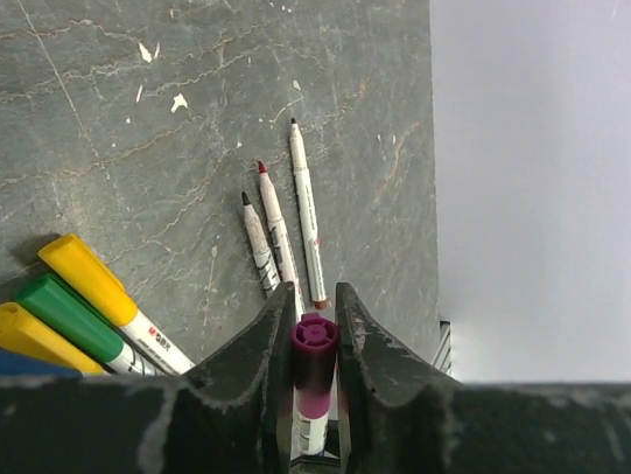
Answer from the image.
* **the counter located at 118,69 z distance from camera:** 0.175m
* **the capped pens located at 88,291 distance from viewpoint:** 0.156m
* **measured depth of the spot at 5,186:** 0.140m
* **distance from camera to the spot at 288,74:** 0.287m
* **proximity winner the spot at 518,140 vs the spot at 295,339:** the spot at 295,339
